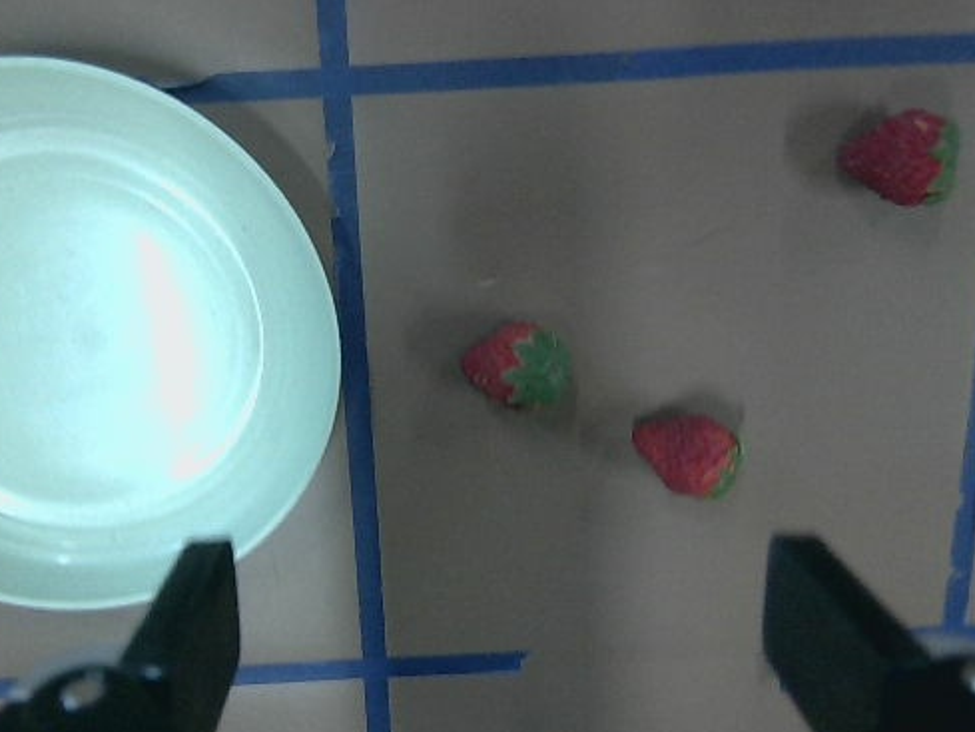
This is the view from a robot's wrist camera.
### Distance of the strawberry at <521, 366> from the gripper fingertips? Tell me briefly.
About 0.162m.

### Give the lateral move that would center the gripper on the plate at <60, 362>. Tell me briefly.
Looks like 0.150m left.

### Along the approach vector, what's the offset from the TCP to the plate at <60, 362>? Tell me briefly.
Something like 0.178m.

